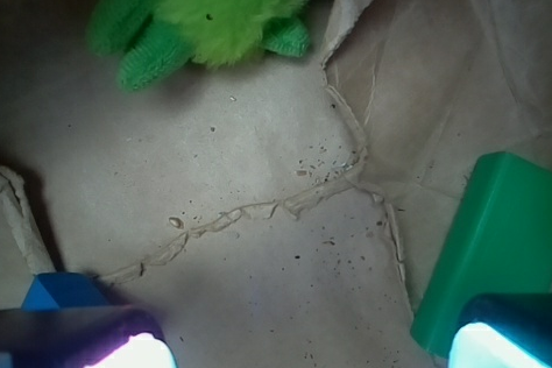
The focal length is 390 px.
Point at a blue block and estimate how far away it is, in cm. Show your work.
Position in the image: (54, 290)
Edges: (28, 291), (99, 291)
Size in pixels = 99 − 28 = 71 px
Real size ≈ 2.3 cm
Distance from the camera = focal length × real size / size in pixels = 390 × 2.3 / 71 = 12.6 cm
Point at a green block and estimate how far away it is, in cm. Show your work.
Position in the image: (514, 220)
Edges: (445, 243), (550, 284)
Size in pixels = √((550 − 445)² + (284 − 243)²) = 113 px
Real size ≈ 4.0 cm
Distance from the camera = focal length × real size / size in pixels = 390 × 4.0 / 113 = 13.8 cm
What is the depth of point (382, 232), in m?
0.153
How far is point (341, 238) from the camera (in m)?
0.152
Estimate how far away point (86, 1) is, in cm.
12.8
